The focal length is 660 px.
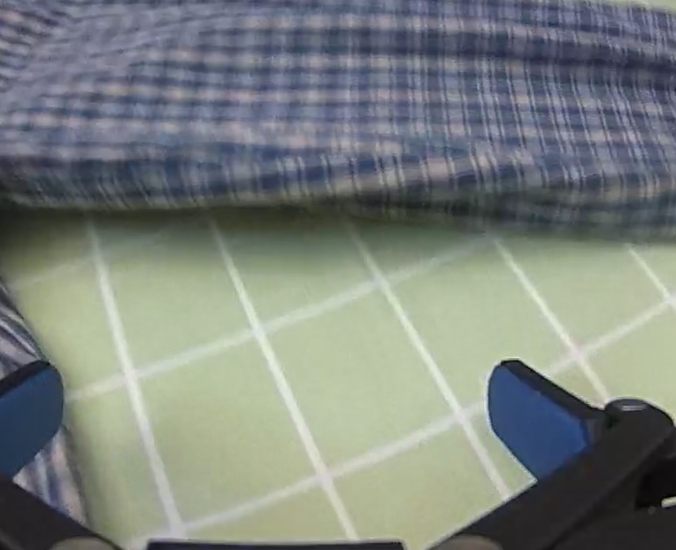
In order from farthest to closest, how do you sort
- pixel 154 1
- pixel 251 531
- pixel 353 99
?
1. pixel 154 1
2. pixel 353 99
3. pixel 251 531

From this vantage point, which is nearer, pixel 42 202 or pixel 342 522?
pixel 342 522

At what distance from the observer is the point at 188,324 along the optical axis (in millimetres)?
185

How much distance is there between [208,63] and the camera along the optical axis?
0.24 m

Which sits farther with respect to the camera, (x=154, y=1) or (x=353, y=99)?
(x=154, y=1)

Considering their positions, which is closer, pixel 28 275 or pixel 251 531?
pixel 251 531

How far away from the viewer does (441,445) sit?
16.2 cm

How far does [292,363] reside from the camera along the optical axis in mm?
177

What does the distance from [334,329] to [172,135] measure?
0.07 metres

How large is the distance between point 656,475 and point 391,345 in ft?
0.33

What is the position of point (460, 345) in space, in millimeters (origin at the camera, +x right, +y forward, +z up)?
(33, 178, -19)

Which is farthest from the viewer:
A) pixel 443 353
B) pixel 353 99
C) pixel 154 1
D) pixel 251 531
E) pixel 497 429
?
pixel 154 1

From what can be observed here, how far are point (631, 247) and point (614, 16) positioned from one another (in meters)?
0.11

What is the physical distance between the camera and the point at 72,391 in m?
0.17

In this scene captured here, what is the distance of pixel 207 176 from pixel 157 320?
0.05 m

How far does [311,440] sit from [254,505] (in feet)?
0.07

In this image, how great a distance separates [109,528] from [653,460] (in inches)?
4.98

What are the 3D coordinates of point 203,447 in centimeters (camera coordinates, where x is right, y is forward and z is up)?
(-3.4, 16.3, -4.4)

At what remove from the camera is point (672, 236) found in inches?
7.54

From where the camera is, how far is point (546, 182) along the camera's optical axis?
177 millimetres

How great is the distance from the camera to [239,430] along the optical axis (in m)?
0.17

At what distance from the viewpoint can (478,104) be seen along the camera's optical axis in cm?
22.8

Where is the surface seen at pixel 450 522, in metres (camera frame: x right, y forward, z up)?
(0.027, 0.150, -0.059)
